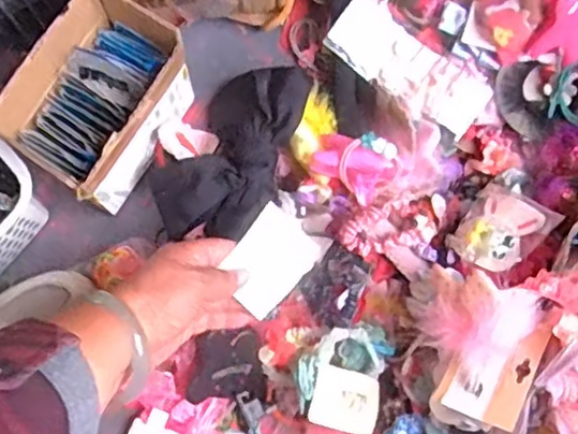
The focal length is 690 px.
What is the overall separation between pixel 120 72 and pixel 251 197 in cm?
14.6

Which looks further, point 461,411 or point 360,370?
point 360,370

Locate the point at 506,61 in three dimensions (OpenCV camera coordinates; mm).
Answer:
(192, -137, 602)

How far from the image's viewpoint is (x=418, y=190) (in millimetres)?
606

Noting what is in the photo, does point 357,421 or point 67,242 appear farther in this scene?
point 67,242

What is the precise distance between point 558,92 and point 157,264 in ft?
1.210

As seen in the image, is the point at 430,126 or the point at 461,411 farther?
the point at 430,126

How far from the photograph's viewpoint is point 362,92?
0.608 meters

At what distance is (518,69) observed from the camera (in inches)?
23.78

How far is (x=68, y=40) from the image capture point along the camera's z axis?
526 millimetres

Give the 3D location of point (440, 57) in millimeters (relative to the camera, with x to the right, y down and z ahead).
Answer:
(135, -142, 608)

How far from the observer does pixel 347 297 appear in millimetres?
551

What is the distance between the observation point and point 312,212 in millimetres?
579

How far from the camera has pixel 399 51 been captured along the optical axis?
60.8 cm

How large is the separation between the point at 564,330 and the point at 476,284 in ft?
0.258

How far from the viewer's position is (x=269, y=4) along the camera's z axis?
619 millimetres

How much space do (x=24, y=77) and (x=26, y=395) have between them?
0.263 m

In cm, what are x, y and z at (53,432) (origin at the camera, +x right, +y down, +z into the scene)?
(-11.8, 10.7, 34.6)

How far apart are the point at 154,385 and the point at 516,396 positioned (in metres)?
0.281

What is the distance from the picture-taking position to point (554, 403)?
1.624ft

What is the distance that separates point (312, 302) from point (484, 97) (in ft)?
0.775
